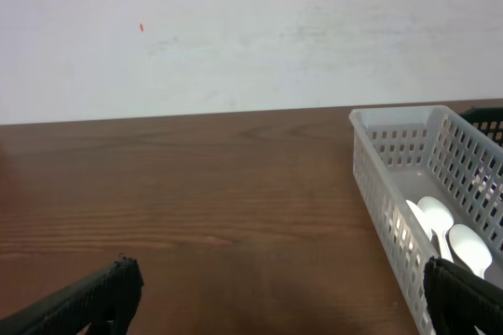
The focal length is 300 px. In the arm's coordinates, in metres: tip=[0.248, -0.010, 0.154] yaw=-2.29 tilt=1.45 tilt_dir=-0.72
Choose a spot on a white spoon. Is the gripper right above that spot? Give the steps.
White spoon: at (469, 247)
Where the gripper would land: below the image
Error right in the image ≈ 0.184 m
Error up in the image ≈ 0.141 m
Image right, in the arm's axes = (cos(yaw), sin(yaw)) = (cos(-2.29), sin(-2.29)) = (-0.659, -0.752)
Image up, in the arm's axes = (-sin(yaw), cos(yaw)) = (0.752, -0.659)
Move = error right × image right + error up × image up = 0.184 × (-0.659, -0.752) + 0.141 × (0.752, -0.659) = (-0.015, -0.231) m
Goal = tip + move = (0.248, -0.010) + (-0.015, -0.231) = (0.233, -0.241) m
Distance to move = √((-0.015)² + (-0.231)²) = 0.231 m
Lined up (within 0.02 m)? 0.231 ≥ 0.02, so no
